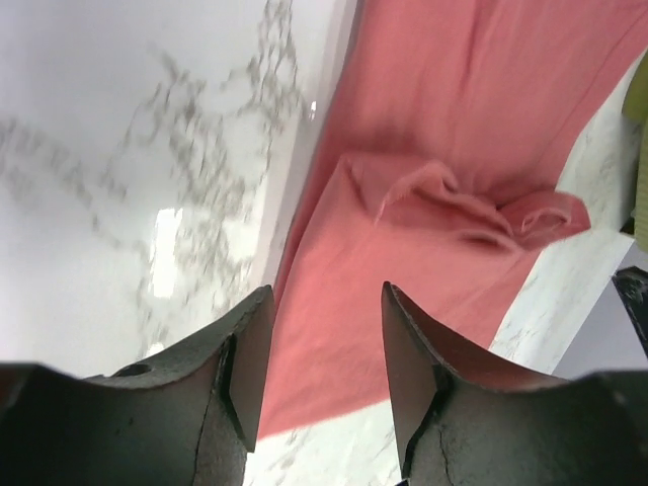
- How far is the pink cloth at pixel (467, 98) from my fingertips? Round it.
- About 15 cm.
